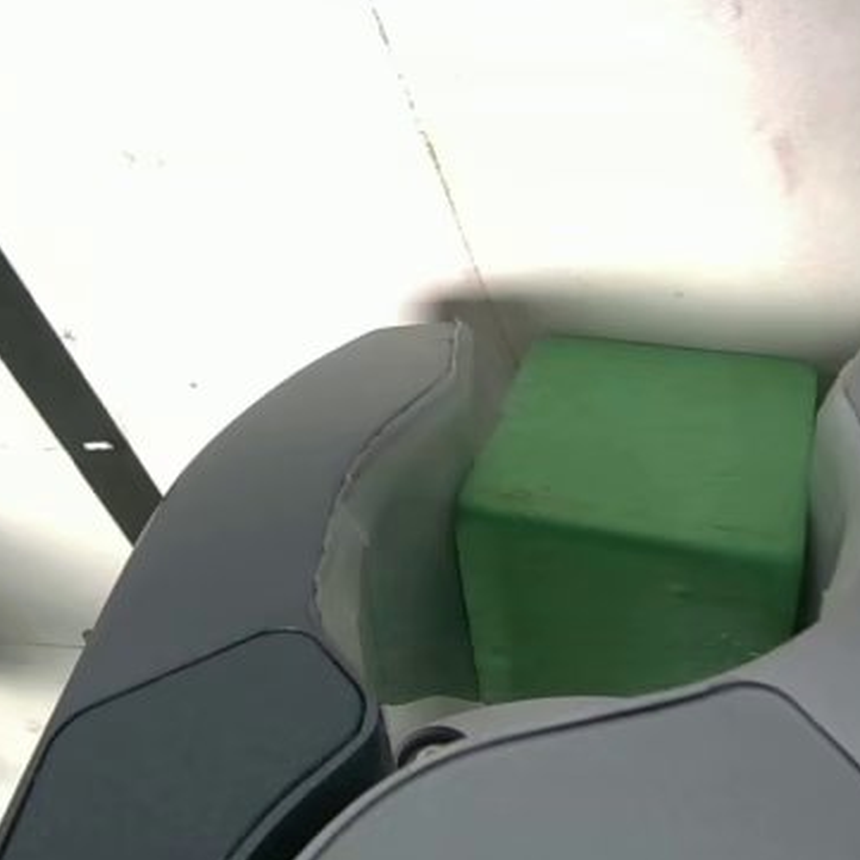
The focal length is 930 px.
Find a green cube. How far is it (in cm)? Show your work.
Location: (634, 489)
Opposite edges: (457, 514), (804, 541)
Size in the image = √((804 - 457)² + (541 - 514)²) = 348 px
Actual size ≈ 3.9 cm
Depth = focal length × actual size / size in the image = 930 × 3.9 / 348 = 10.4 cm
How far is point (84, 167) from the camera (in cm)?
15.2
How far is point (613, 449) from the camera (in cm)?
11.5
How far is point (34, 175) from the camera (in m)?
0.157
